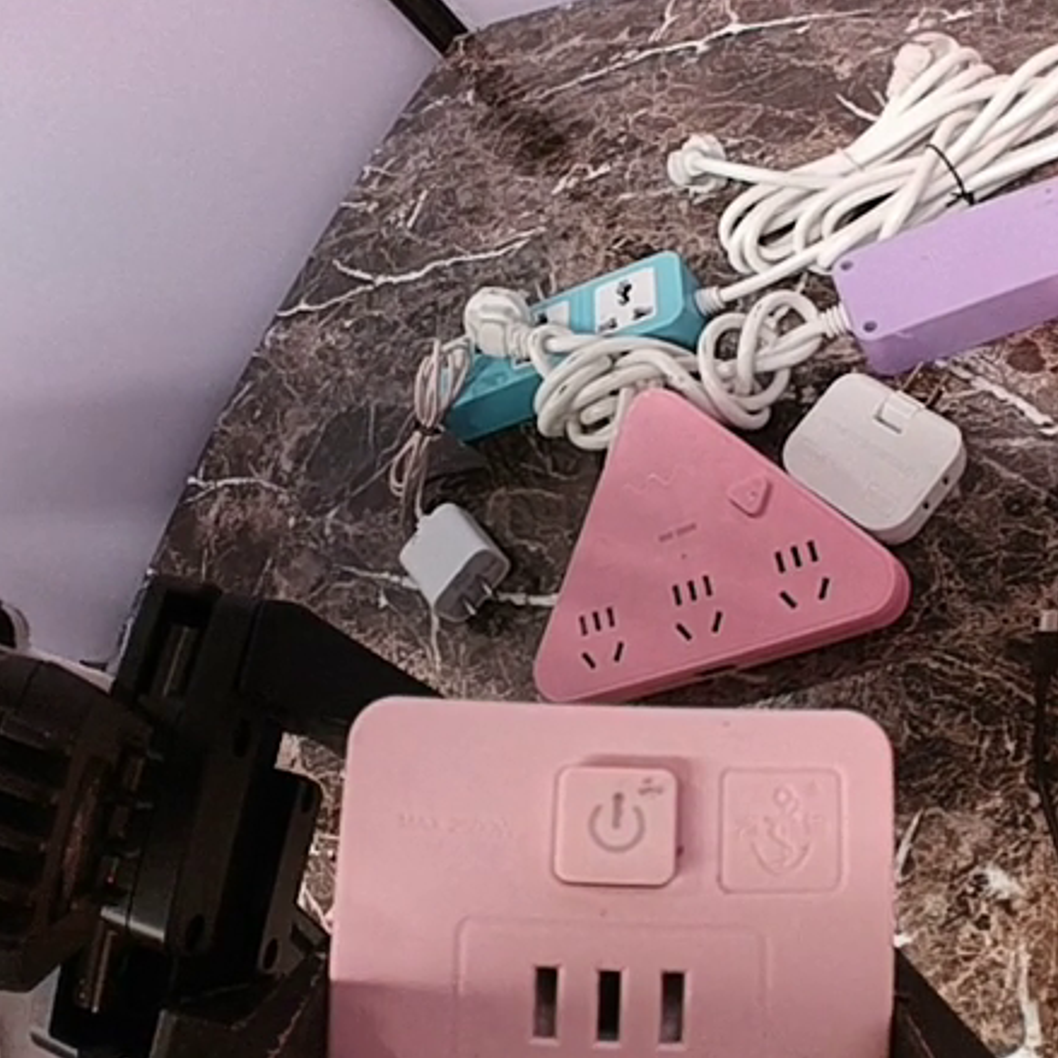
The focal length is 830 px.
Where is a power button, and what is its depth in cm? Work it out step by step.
Location: (615, 820)
Edge pixels: (557, 826), (676, 826)
Size in the image = 676 - 557 = 119 px
Actual size ≈ 1.1 cm
Distance = focal length · actual size / size in the image = 830 · 1.1 / 119 = 7.7 cm
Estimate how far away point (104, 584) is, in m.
0.620
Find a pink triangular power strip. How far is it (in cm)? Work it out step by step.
Location: (712, 565)
Edge pixels: (581, 534), (846, 638)
Size in the image = √((846 - 581)² + (638 - 534)²) = 285 px
Actual size ≈ 11.3 cm
Distance = focal length · actual size / size in the image = 830 · 11.3 / 285 = 32.9 cm
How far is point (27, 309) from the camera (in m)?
0.518
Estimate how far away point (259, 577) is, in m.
0.523
